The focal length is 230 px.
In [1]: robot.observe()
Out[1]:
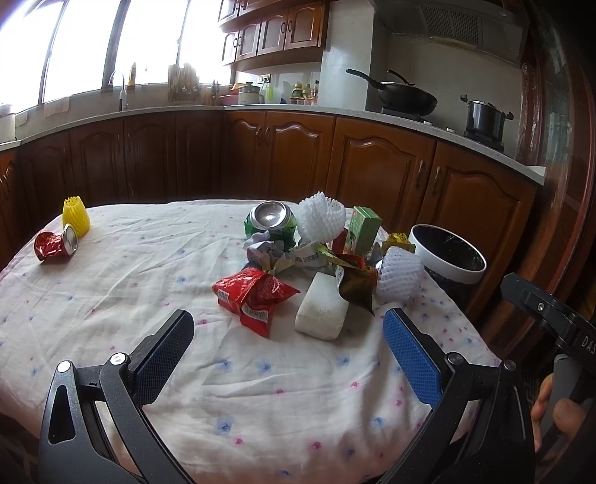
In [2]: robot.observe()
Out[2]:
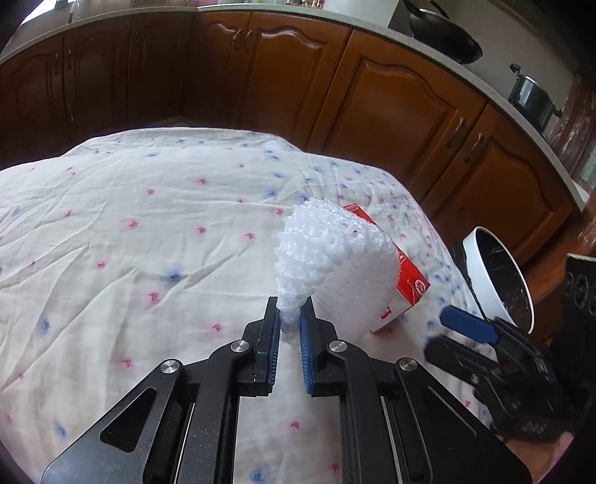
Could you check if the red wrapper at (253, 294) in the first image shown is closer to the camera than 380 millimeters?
Yep.
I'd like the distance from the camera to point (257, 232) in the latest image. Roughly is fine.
182 millimeters.
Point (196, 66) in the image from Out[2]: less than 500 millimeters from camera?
Nope.
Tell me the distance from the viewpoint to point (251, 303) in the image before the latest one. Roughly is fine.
237 millimeters.
